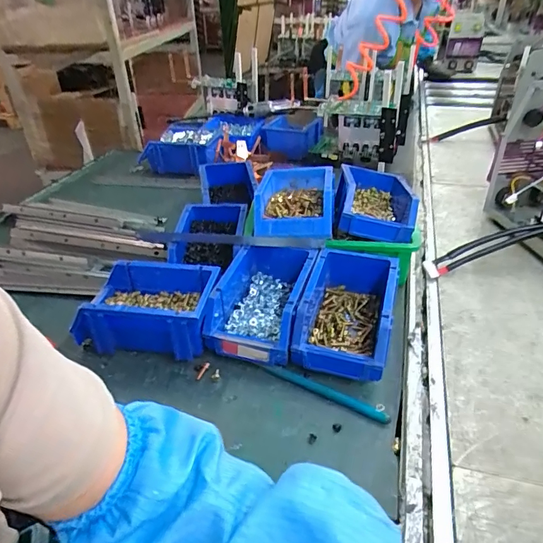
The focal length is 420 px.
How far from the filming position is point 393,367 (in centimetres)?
49.6

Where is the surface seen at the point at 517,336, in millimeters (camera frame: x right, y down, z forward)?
(310, 82, 534)

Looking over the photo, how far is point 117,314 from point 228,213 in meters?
0.280

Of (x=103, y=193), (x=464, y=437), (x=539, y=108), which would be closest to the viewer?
(x=464, y=437)

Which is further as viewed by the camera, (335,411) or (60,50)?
(60,50)

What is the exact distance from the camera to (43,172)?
6.342ft

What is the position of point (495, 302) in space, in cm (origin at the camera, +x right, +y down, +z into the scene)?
(31.4, 4.3, 59.4)

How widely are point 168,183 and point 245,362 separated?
55.7 cm

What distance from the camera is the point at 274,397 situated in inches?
17.62

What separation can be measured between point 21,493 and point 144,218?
1.948ft

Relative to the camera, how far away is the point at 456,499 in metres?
0.376

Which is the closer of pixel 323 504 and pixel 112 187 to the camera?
pixel 323 504

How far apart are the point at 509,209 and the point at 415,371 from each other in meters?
0.451

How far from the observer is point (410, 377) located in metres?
0.497

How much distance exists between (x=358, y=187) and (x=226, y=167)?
284 mm

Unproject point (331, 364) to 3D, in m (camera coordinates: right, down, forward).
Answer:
(0.065, 0.100, 0.454)

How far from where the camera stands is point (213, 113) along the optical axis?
1.241 m

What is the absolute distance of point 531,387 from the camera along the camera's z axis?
468 millimetres

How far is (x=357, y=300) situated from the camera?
55.7 centimetres

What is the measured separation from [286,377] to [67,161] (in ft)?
5.924

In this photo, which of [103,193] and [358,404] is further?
[103,193]

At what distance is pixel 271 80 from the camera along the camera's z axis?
2655 mm

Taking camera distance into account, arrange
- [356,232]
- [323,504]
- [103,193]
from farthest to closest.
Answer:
[103,193] > [356,232] > [323,504]
